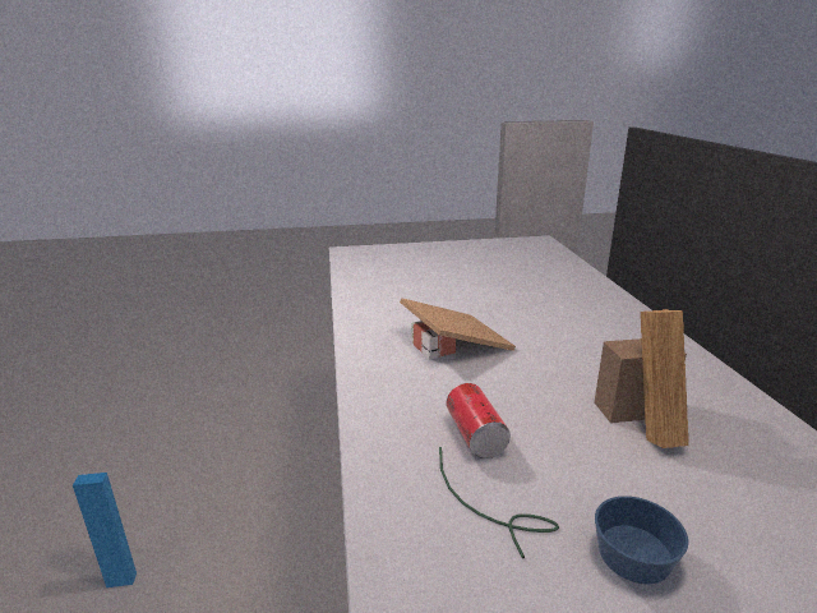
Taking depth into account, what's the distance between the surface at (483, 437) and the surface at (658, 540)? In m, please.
0.259 metres.

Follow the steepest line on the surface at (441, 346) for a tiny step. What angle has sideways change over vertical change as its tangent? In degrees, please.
0°.

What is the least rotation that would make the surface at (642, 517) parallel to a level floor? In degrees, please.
76°.

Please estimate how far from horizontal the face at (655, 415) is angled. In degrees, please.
89°.

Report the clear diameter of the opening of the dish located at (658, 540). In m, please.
0.098 metres.

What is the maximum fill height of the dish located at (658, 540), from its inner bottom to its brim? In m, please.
0.038 metres.

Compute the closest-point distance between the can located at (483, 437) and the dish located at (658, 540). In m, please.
0.171 metres.

